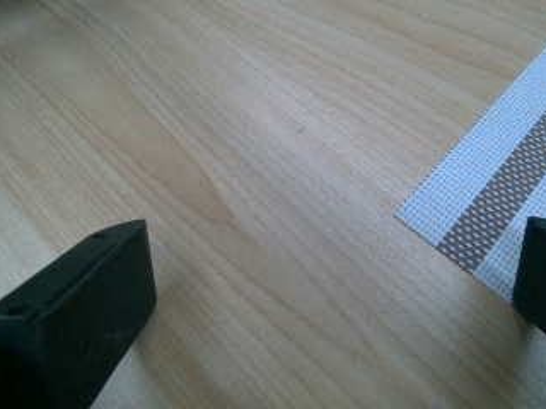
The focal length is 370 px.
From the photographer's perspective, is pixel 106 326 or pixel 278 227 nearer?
pixel 106 326

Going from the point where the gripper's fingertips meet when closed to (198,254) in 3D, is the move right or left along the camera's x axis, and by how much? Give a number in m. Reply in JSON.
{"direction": "left", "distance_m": 0.037}

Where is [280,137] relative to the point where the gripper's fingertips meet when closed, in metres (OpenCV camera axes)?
(-0.015, -0.028, 0.007)

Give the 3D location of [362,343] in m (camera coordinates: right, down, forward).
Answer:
(0.022, 0.034, 0.089)

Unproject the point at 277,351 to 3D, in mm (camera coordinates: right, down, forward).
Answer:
(1, 36, 89)

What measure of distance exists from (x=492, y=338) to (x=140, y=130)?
0.385ft

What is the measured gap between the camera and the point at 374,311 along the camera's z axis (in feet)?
0.30

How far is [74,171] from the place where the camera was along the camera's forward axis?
11.7 cm

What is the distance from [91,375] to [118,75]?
0.10 m

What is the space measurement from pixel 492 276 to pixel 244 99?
0.304 feet

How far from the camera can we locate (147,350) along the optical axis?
9.2 cm

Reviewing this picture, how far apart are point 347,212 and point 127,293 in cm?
6.0

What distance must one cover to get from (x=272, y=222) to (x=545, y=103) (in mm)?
102

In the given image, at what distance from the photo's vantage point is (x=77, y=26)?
5.81 inches

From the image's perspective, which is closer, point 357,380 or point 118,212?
point 357,380

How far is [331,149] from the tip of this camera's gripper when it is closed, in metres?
0.02

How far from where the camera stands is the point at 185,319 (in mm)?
94

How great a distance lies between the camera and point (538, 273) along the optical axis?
72 mm

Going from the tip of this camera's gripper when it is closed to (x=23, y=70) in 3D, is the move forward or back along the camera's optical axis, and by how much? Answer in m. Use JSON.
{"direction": "forward", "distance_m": 0.026}

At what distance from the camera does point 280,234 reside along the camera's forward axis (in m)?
0.10

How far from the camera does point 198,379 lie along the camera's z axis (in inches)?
3.47

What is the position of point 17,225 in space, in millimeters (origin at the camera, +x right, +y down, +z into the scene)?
(-71, 6, 109)

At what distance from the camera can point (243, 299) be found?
96 millimetres

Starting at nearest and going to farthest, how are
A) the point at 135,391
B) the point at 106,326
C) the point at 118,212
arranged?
1. the point at 106,326
2. the point at 135,391
3. the point at 118,212

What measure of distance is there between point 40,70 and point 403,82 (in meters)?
0.13

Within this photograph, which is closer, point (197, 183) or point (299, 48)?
point (197, 183)

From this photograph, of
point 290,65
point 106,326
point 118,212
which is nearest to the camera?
point 106,326
